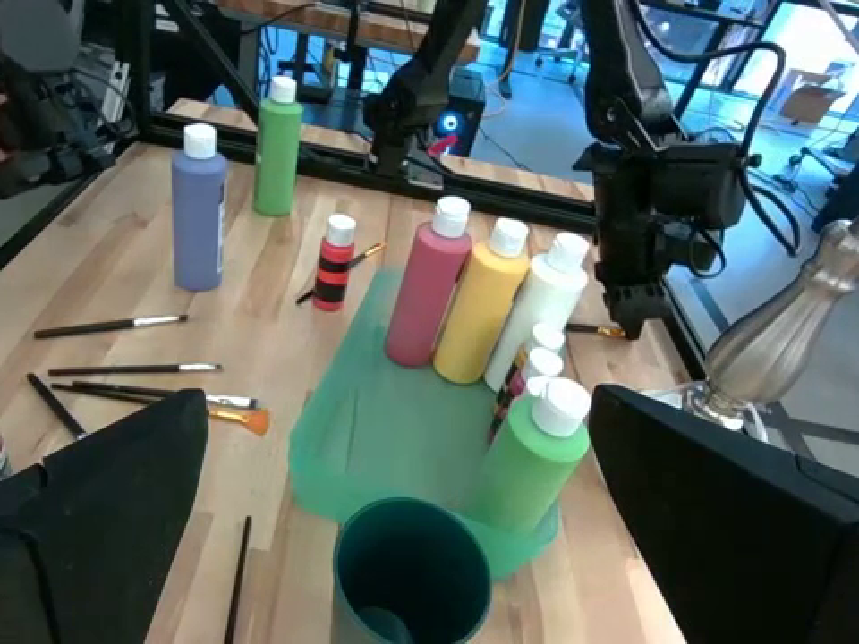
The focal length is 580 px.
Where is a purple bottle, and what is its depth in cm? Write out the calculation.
Pixel: (195, 163)
Opposite edges: (172, 207), (224, 207)
Size in pixels = 224 - 172 = 52 px
Actual size ≈ 4.7 cm
Depth = focal length * actual size / size in pixels = 580 * 4.7 / 52 = 52.4 cm
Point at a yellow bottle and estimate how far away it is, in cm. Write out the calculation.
Pixel: (494, 271)
Opposite edges: (457, 290), (507, 311)
Size in pixels = sqrt((507 - 457)^2 + (311 - 290)^2) = 54 px
Actual size ≈ 4.5 cm
Depth = focal length * actual size / size in pixels = 580 * 4.5 / 54 = 48.3 cm
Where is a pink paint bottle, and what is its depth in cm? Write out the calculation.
Pixel: (442, 244)
Opposite edges: (407, 272), (454, 289)
Size in pixels = sqrt((454 - 407)^2 + (289 - 272)^2) = 50 px
Actual size ≈ 4.3 cm
Depth = focal length * actual size / size in pixels = 580 * 4.3 / 50 = 49.9 cm
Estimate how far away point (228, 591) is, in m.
0.370
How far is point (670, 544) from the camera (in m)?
0.085
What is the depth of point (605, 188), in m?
0.569
